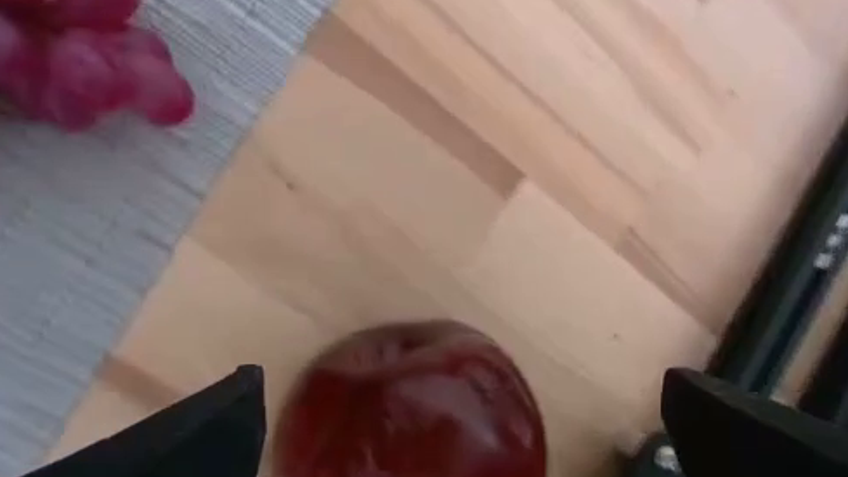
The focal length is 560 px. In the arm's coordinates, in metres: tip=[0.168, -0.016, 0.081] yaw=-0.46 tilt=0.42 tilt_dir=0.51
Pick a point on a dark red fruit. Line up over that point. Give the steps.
Dark red fruit: at (410, 462)
Where the gripper would land: (400, 350)
Error right in the image ~ -0.002 m
Error up in the image ~ -0.029 m
Image right, in the arm's axes = (cos(yaw), sin(yaw)) = (cos(-0.46), sin(-0.46)) = (0.896, -0.444)
Image up, in the arm's axes = (-sin(yaw), cos(yaw)) = (0.444, 0.896)
Move = error right * image right + error up * image up = -0.002 * (0.896, -0.444) + (-0.029) * (0.444, 0.896) = (-0.015, -0.025) m
Goal = tip + move = (0.168, -0.016) + (-0.015, -0.025) = (0.153, -0.041) m
Length of the move = sqrt((-0.015)**2 + (-0.025)**2) = 0.029 m
Lined up to begin with (within 0.02 m)? 0.029 >= 0.02, so no
